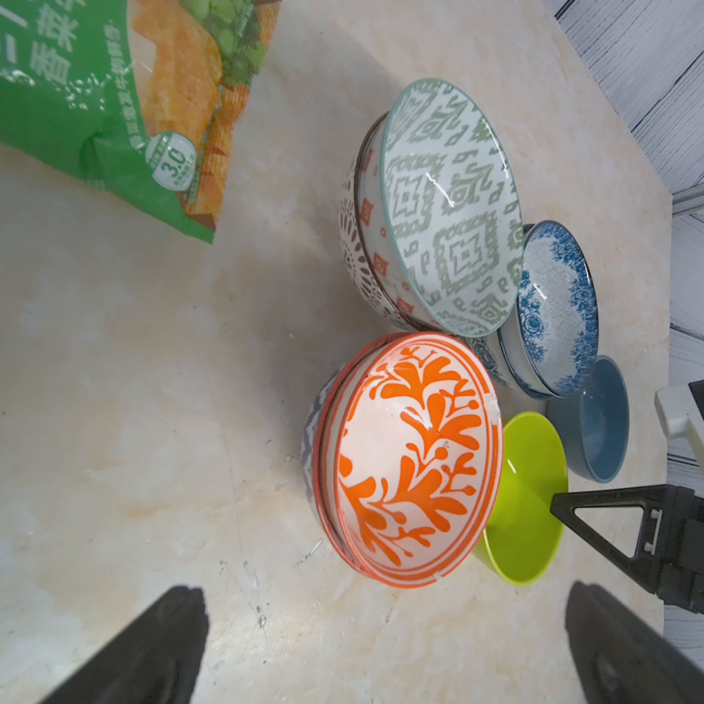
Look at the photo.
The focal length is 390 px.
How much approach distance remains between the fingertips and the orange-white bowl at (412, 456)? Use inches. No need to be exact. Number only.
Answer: 5
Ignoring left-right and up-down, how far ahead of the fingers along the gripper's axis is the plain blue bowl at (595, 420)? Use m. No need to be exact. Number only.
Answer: 0.29
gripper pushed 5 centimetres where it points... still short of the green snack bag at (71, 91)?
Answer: yep
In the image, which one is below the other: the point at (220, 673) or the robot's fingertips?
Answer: the point at (220, 673)
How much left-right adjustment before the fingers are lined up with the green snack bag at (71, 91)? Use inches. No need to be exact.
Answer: 4 to the left
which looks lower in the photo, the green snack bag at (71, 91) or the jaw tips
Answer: the jaw tips
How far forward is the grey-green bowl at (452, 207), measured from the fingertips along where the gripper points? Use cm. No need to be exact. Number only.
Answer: 20
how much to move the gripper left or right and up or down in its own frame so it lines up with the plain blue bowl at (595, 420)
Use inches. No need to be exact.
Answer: 9 to the right; 6 down
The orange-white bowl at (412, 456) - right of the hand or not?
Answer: yep
